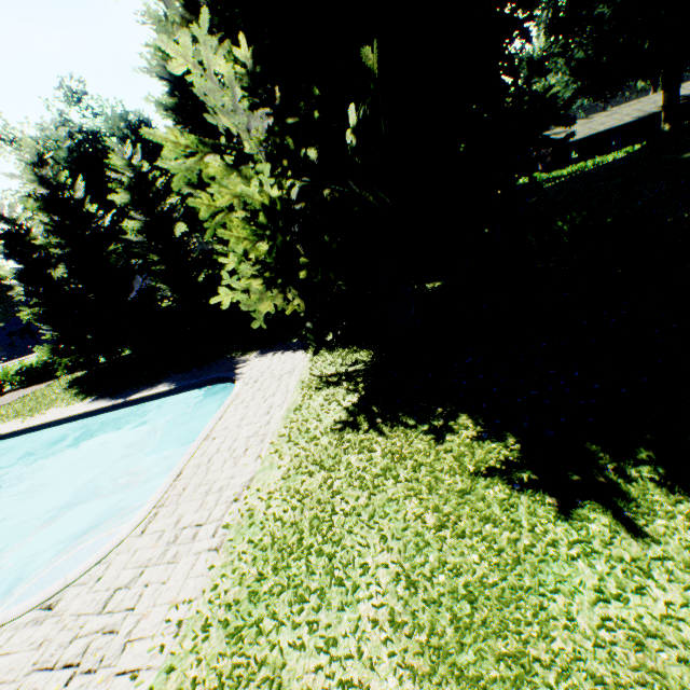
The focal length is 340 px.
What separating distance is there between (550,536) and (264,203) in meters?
7.27

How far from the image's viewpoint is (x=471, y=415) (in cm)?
720

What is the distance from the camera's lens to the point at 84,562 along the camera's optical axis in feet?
22.2

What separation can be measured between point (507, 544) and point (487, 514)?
0.50 m

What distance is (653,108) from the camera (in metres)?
42.3

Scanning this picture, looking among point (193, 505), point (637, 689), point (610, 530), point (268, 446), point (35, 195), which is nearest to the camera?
point (637, 689)

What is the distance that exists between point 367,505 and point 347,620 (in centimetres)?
175

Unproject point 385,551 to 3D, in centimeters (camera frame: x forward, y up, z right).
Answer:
(504, -302, 59)

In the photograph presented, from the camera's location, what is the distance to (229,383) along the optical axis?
14.9m

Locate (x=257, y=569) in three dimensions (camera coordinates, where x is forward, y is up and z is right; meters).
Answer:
(5.39, -3.51, -1.37)

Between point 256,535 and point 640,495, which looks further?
point 256,535

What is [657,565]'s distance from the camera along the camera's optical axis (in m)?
3.86

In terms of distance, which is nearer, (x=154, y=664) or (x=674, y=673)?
(x=674, y=673)

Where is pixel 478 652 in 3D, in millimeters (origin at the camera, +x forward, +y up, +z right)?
(3613, -3224, 1395)

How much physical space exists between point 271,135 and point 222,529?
861cm

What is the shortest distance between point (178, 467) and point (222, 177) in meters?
7.60

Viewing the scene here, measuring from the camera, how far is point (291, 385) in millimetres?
11680

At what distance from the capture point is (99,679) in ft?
15.1

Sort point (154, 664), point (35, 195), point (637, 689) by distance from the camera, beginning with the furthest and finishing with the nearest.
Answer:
point (35, 195)
point (154, 664)
point (637, 689)

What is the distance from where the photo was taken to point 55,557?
1006 centimetres

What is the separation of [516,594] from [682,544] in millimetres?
1977

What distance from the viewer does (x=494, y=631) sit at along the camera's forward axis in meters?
3.73

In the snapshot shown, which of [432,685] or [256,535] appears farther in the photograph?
[256,535]
